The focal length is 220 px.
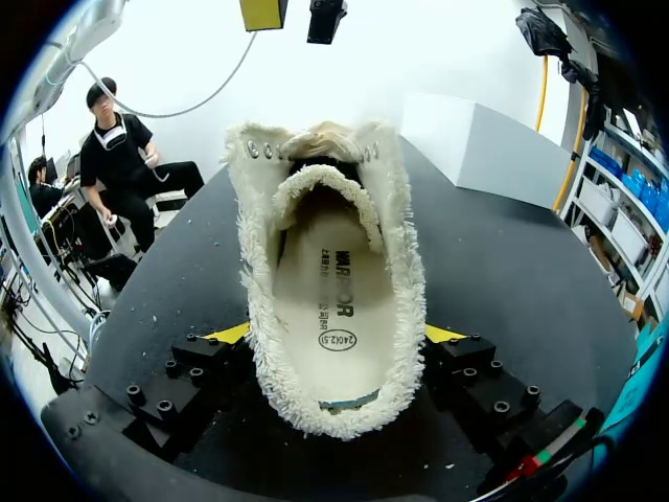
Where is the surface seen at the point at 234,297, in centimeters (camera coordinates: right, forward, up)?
(-6.8, 13.6, -3.3)

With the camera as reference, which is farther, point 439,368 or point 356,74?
point 356,74

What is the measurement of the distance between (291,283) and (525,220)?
35.0cm

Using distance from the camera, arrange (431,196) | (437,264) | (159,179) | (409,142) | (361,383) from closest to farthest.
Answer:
(361,383) < (437,264) < (431,196) < (409,142) < (159,179)

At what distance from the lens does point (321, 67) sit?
1.032m

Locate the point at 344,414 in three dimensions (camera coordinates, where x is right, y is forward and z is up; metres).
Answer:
(0.003, 0.055, -0.052)

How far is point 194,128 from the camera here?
3.941 ft

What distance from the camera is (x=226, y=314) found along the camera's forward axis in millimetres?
125

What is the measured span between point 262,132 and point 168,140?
1.846 meters

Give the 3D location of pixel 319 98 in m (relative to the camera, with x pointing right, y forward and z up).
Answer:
(-0.108, 1.181, 0.957)

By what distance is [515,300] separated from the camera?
138 mm

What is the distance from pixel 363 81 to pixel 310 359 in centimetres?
150.8

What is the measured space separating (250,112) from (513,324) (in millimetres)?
1622

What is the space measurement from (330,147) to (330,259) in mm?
91

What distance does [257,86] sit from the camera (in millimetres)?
1086

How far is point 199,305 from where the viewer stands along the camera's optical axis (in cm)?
12.7

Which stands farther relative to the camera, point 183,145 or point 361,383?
point 183,145

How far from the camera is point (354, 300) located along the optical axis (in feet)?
0.373

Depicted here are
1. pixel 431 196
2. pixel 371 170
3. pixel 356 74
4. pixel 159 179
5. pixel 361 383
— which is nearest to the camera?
pixel 361 383

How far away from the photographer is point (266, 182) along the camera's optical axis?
11.0 centimetres

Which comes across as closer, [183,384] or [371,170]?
[183,384]

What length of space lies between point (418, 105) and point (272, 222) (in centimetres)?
50.5

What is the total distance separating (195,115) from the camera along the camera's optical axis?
3.732 ft
